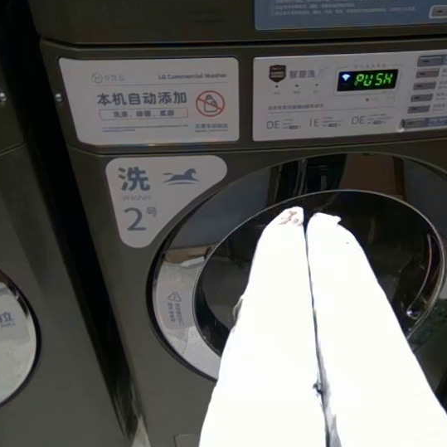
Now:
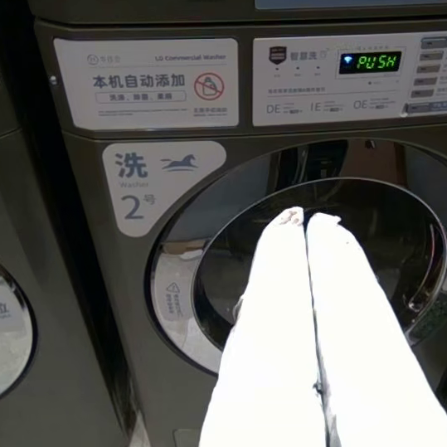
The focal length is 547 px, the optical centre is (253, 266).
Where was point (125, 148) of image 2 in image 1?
[128, 163]
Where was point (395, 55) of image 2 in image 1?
[392, 73]
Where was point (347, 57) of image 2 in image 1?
[345, 75]
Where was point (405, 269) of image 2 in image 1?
[402, 278]
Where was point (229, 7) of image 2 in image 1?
[230, 27]
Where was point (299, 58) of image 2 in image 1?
[298, 76]
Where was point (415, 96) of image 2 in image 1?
[412, 112]
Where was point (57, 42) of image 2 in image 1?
[62, 61]
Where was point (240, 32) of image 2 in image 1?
[241, 52]
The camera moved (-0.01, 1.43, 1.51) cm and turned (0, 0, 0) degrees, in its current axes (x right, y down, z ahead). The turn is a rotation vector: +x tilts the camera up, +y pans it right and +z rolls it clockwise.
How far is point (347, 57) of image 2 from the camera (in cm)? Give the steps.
Match in image 1: (345, 75)
Lens distortion: small
Without the rotation = (345, 75) rotated by (0, 0, 0) degrees = (345, 75)
Parallax in y = 75 - 57 = 18 px
Pixels from centre = 75 - 266 = -191 px
Depth = (focal length * move down - pixels from centre * move ahead) / parallax = (547 * 1.43 - (-191) * 1.51) / 18 = (782.21 - (-288.41)) / 18 = 1070.62 / 18 = 59.5 cm
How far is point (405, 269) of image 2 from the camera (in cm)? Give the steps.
Match in image 1: (402, 278)
Lens distortion: small
Without the rotation = (402, 278) rotated by (0, 0, 0) degrees = (402, 278)
Parallax in y = 278 - 269 = 9 px, too small to triangulate
Depth by eye ≈ 90.9 cm
